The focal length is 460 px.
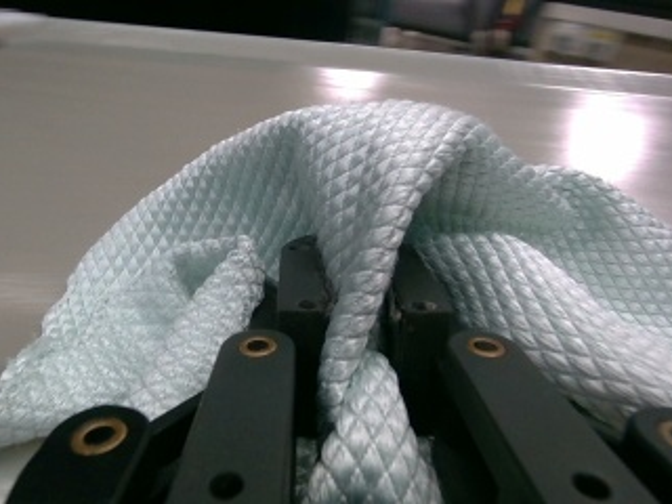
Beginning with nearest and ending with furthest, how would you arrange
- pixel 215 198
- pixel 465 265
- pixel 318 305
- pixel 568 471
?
pixel 568 471 → pixel 318 305 → pixel 465 265 → pixel 215 198

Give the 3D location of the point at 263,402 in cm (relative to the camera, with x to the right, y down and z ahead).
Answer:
(-1.0, 2.0, 6.1)

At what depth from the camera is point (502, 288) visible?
0.097 m

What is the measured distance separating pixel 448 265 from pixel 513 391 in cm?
4.5

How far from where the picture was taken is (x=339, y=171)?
0.307 feet

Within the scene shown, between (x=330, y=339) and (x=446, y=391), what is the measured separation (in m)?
0.021

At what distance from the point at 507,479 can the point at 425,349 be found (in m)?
0.027

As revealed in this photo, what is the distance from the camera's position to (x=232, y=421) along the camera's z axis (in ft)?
0.188

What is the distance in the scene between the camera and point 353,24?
1.524 meters

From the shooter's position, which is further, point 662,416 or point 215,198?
point 215,198

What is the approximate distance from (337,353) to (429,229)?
46mm

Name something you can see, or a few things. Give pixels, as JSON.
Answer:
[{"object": "cloth", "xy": [410, 211]}]

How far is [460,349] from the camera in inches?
2.93

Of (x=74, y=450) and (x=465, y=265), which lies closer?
(x=74, y=450)

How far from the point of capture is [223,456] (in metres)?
0.052

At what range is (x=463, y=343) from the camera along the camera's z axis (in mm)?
76

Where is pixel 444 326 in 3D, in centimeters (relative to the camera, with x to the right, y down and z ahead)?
(1.8, 1.3, 7.8)

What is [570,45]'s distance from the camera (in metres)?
1.331
